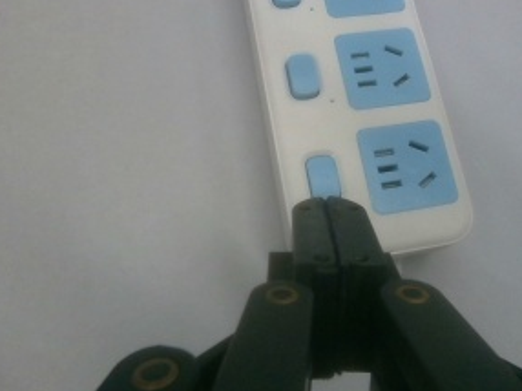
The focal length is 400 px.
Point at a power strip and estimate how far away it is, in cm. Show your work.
Position in the image: (364, 150)
Edges: (268, 128), (441, 97)
Apparent size = sqrt((441 - 268)^2 + (128 - 97)^2) = 176 px
Actual size ≈ 7.0 cm
Distance from the camera = focal length * actual size / apparent size = 400 * 7.0 / 176 = 15.9 cm
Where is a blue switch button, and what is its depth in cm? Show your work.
Position in the image: (302, 70)
Edges: (289, 79), (318, 74)
Apparent size = sqrt((318 - 289)^2 + (79 - 74)^2) = 29 px
Actual size ≈ 1.1 cm
Distance from the camera = focal length * actual size / apparent size = 400 * 1.1 / 29 = 15.2 cm
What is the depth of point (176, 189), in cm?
17.0
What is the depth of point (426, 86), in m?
0.158
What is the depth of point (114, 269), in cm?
16.1
